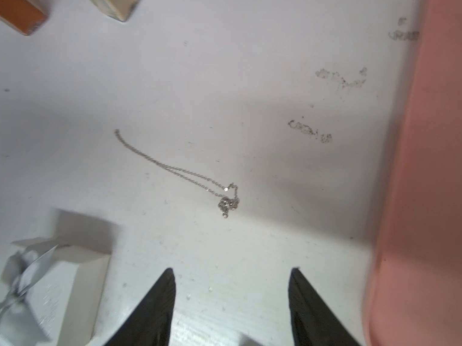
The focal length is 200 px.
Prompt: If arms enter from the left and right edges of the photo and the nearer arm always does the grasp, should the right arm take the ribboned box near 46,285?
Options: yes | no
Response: no

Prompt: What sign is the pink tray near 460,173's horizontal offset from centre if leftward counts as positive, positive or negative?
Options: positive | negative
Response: negative

